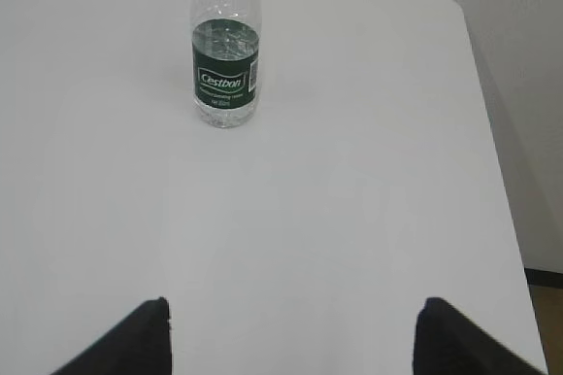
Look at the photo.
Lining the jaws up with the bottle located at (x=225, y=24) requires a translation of 5cm to the left and 5cm up.
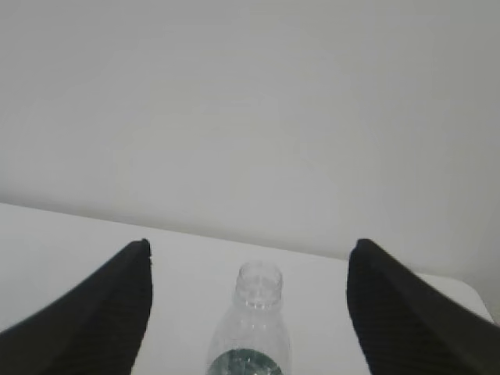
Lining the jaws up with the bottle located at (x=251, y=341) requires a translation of 0cm to the right and 14cm down.
